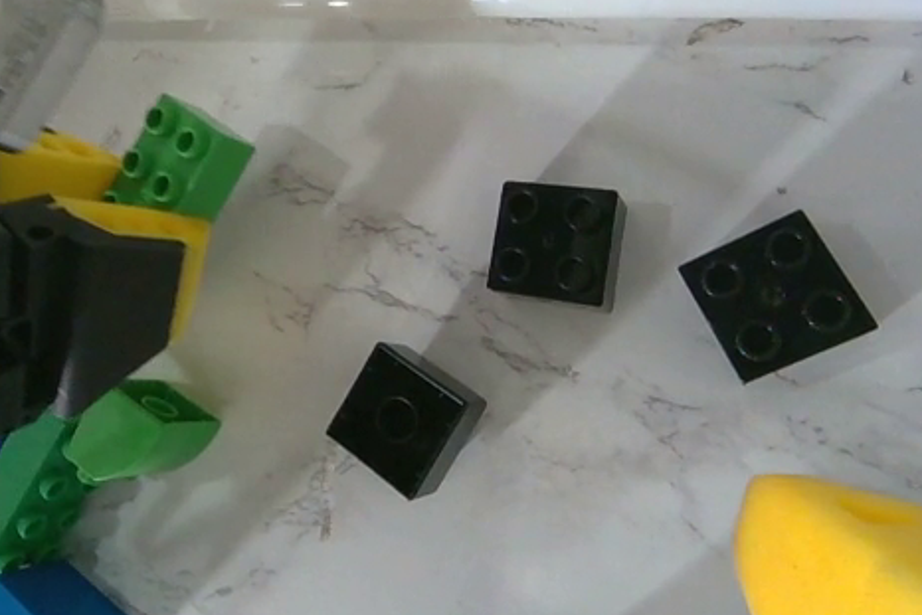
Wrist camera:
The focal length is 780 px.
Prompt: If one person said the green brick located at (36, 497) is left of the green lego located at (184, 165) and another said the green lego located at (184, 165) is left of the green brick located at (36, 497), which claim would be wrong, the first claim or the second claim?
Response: the second claim

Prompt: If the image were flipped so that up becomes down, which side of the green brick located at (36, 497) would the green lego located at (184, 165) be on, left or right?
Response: right

